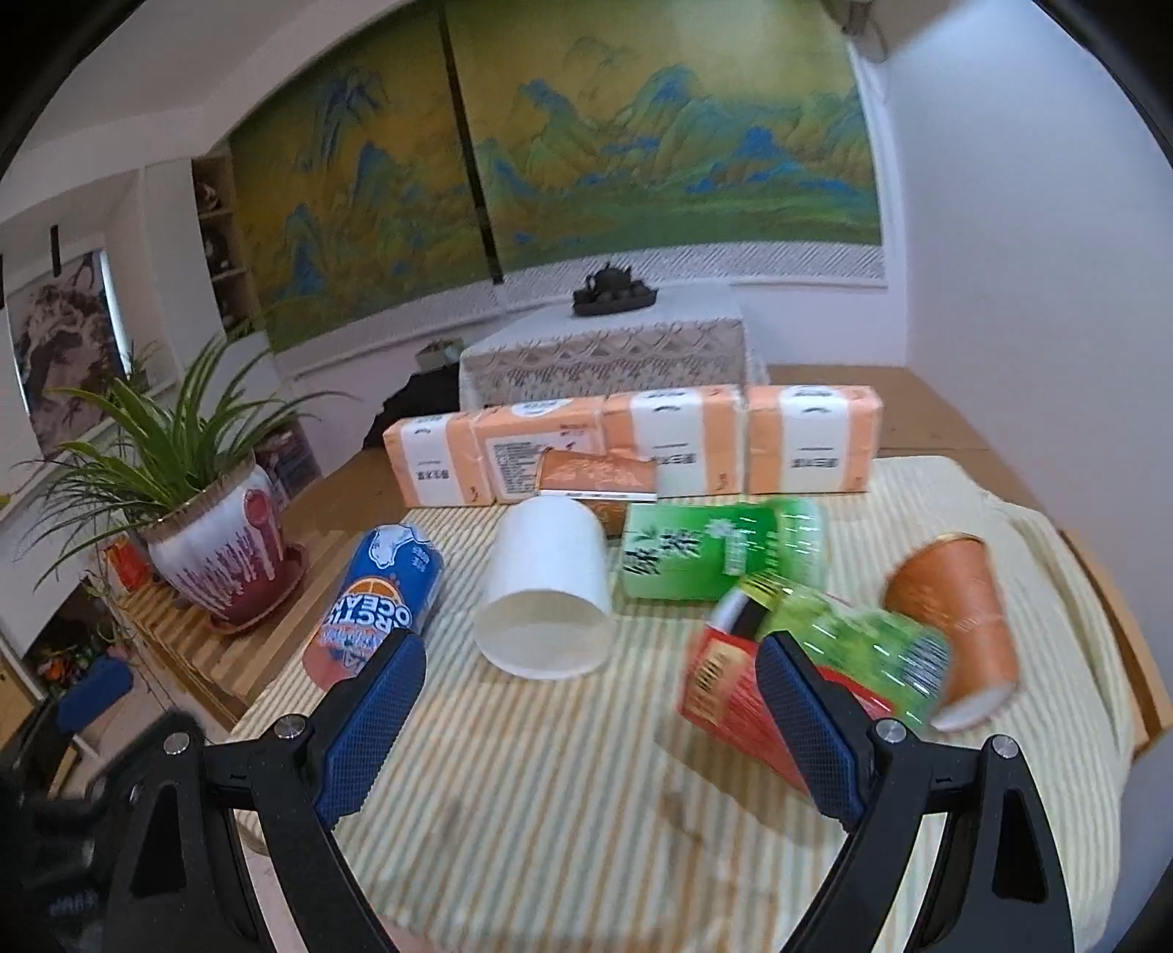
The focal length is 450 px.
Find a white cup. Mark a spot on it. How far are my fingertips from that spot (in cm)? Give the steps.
Where the fingertips would meet: pixel (592, 632), depth ≈ 12.9 cm
White cup: pixel (543, 616), depth ≈ 23.2 cm
Ahead = object depth - fingertip depth = 23.2 - 12.9 = 10.3 cm
Right of the fingertips ≈ -2.4 cm
Down from the fingertips ≈ 2.0 cm
Straight-line distance = √(ahead² + right² + down²) = √(10.3² + (-2.4)² + 2.0²) = 10.8 cm
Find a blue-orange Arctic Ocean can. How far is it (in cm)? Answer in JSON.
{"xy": [388, 590], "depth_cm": 25.9}
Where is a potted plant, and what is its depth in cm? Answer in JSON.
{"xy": [229, 550], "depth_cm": 31.4}
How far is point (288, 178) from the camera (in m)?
1.408
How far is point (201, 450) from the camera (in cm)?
31.3
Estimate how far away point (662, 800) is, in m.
0.179
